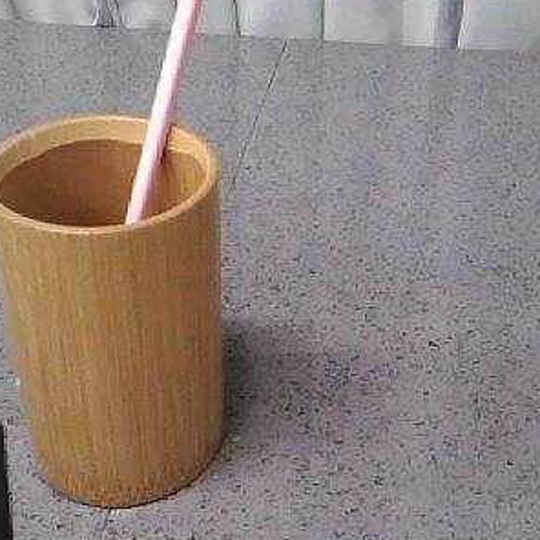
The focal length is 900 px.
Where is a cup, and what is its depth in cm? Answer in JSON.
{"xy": [112, 303], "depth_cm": 29.7}
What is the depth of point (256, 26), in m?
0.74
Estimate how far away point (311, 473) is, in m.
0.37
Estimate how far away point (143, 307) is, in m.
0.30
